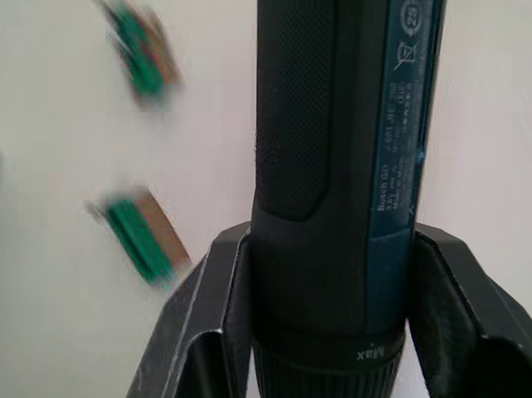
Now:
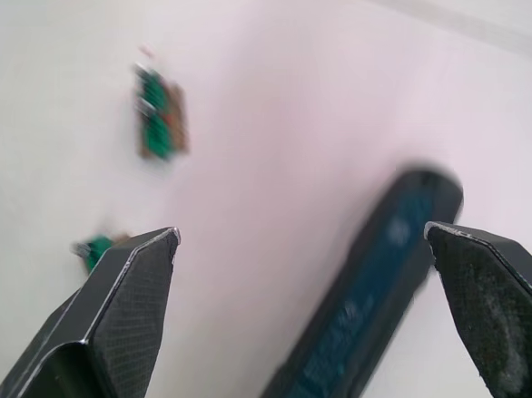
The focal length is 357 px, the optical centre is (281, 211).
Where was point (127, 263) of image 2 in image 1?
on the gripper
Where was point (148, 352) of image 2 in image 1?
on the gripper
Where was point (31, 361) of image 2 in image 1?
on the gripper
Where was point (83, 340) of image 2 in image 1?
on the gripper
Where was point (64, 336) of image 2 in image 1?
on the gripper
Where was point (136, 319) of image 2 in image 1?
on the gripper
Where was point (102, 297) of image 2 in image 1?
on the gripper
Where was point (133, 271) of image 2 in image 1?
on the gripper
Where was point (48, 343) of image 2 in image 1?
on the gripper
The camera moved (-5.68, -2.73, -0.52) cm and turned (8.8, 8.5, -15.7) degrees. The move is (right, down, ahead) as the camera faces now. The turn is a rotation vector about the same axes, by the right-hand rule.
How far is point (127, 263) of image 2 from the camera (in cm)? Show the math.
Match in image 1: it moves with the camera, so can't triangulate
Depth by eye ≈ 7.2 cm
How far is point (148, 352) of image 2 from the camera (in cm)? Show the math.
Match in image 1: it moves with the camera, so can't triangulate
Depth by eye ≈ 7.8 cm
